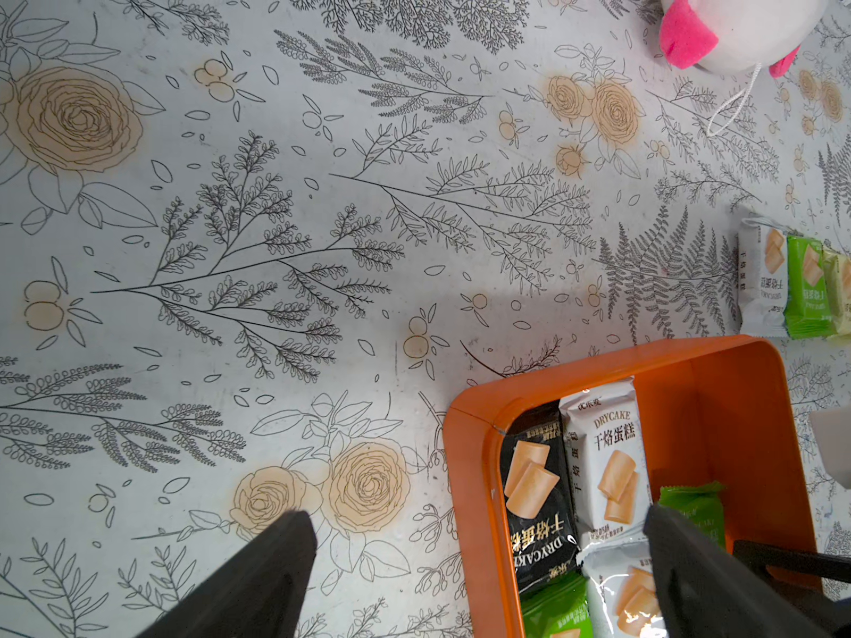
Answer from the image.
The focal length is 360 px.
Comparing distances from the fingertips to the white cookie packet seen at [623, 605] and to the black packet seen at [545, 543], the shorter one belongs to the black packet.
